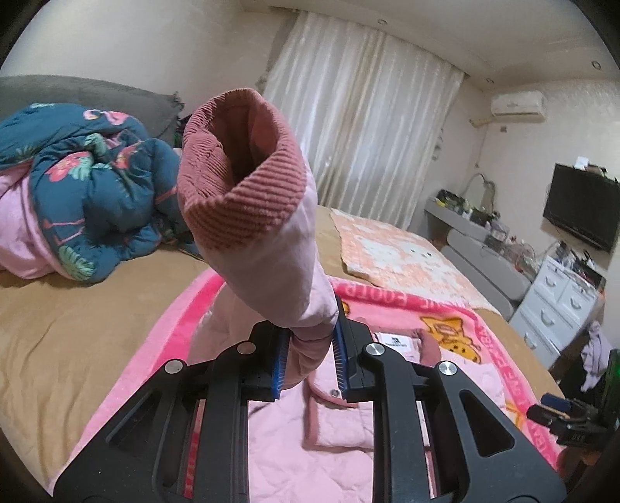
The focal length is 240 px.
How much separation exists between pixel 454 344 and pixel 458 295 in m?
0.403

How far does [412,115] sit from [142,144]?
276.3cm

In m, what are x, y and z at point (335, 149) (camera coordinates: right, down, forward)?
(0.292, -1.074, 2.486)

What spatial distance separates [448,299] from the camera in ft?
2.632

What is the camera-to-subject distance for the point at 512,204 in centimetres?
173.4

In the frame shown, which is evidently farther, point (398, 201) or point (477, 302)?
point (398, 201)

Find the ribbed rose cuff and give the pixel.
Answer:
(240, 163)

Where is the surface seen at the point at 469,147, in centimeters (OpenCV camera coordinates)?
(209.8, -129.8, 242.4)

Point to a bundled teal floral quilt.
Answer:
[85, 185]

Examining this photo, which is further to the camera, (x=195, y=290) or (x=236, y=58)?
(x=236, y=58)

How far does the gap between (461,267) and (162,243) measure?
2.259 metres

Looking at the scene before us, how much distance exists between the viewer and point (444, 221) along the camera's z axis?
2364 millimetres

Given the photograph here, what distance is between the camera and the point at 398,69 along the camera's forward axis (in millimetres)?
2074

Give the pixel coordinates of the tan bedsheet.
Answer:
(58, 329)

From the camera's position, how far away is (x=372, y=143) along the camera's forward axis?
246.5 centimetres

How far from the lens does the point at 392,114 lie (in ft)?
7.589

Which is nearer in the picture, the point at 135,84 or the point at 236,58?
the point at 135,84

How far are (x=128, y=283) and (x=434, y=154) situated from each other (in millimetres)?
3116

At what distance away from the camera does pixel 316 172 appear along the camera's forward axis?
254.9cm

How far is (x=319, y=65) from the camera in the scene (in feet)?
6.933
